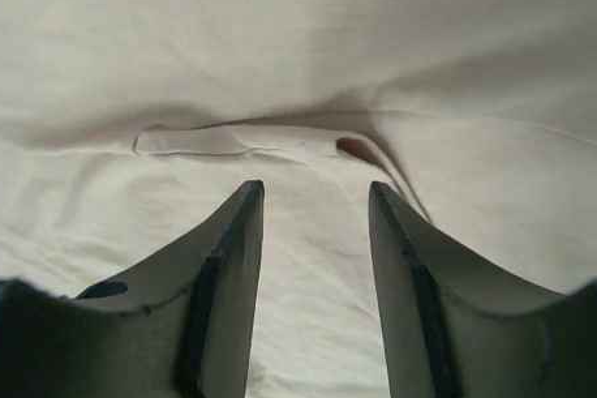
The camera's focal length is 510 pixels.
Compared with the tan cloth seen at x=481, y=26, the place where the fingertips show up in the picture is lower.
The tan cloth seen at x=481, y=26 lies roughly 7.5 cm from the fingertips.
